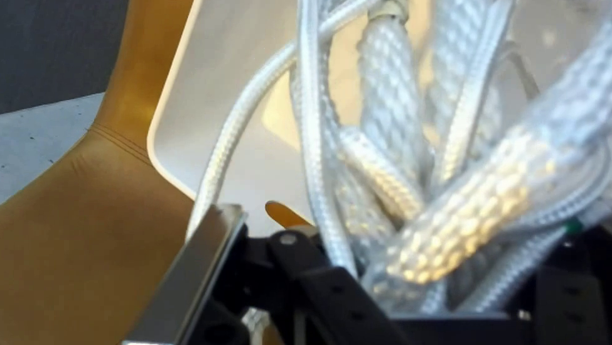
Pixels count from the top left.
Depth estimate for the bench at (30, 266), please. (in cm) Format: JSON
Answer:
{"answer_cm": 40.1}
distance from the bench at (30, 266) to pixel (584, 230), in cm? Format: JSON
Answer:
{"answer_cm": 42.5}
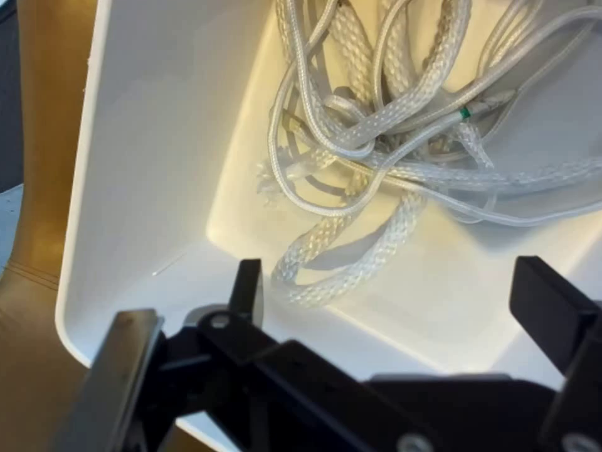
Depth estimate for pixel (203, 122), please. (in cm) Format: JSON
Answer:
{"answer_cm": 33.3}
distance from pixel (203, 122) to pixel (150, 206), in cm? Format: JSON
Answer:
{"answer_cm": 7.1}
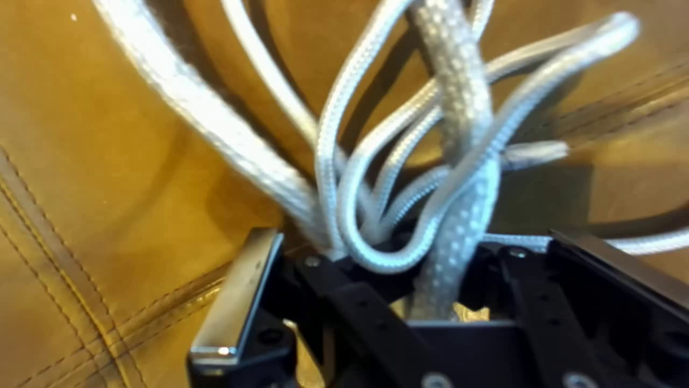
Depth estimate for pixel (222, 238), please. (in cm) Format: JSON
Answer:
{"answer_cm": 16.0}
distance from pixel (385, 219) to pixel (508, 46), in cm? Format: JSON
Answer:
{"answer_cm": 7.5}
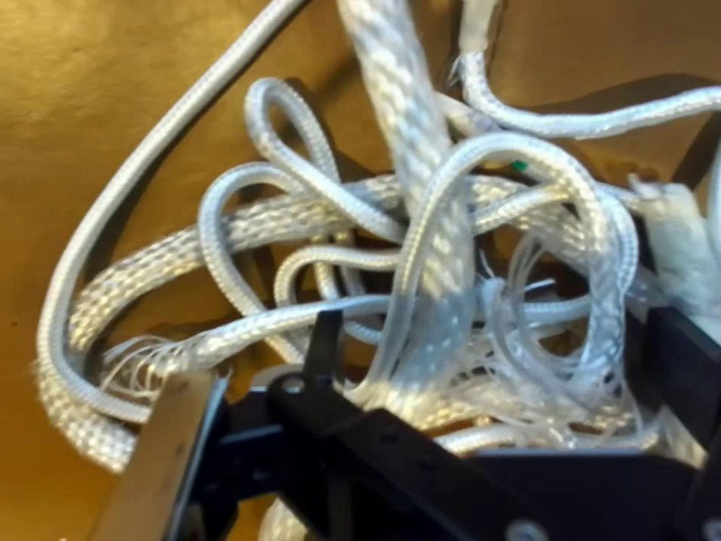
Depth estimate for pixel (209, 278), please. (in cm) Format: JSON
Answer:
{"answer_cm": 18.3}
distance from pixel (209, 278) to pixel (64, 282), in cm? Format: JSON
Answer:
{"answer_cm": 4.4}
